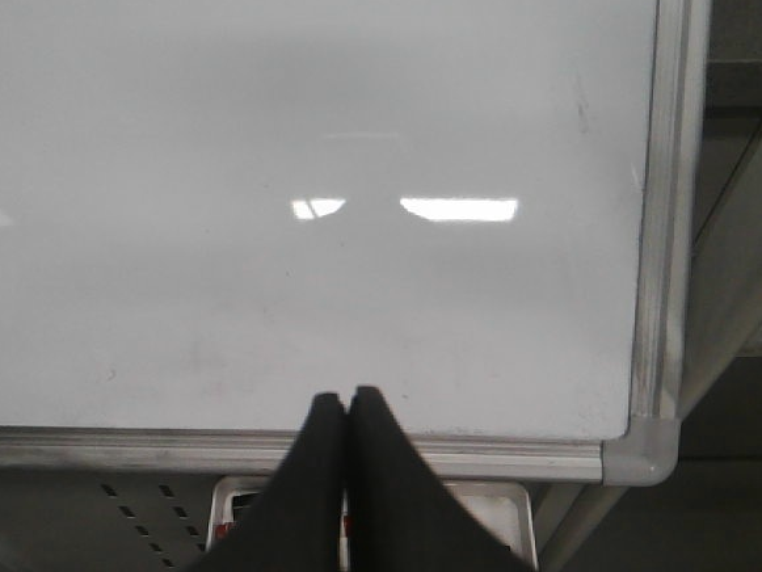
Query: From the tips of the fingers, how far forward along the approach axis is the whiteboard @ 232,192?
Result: Estimated 16.1 cm.
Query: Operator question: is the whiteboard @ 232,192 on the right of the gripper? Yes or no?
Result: No
